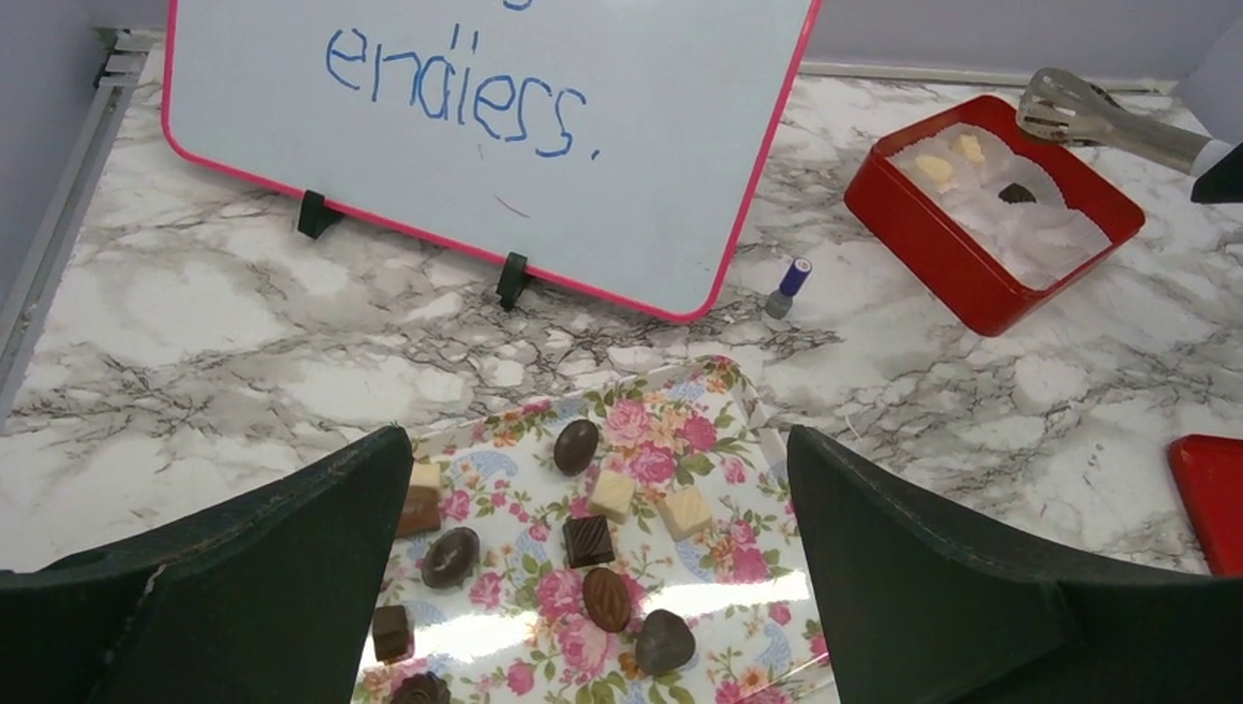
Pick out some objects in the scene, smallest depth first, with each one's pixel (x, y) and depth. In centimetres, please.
- dark chocolate: [664, 643], 33.6 cm
- dark chocolate: [452, 558], 34.6 cm
- floral tray: [518, 629], 34.9 cm
- dark chocolate: [607, 600], 35.1 cm
- dark chocolate: [587, 540], 36.5 cm
- white chocolate: [611, 494], 38.2 cm
- white chocolate: [685, 514], 38.4 cm
- dark chocolate: [573, 450], 38.9 cm
- whiteboard: [619, 148], 41.6 cm
- black stand: [513, 279], 43.8 cm
- black stand: [314, 217], 44.7 cm
- blue marker: [779, 304], 48.3 cm
- red box: [957, 270], 50.3 cm
- white chocolate: [968, 145], 59.9 cm

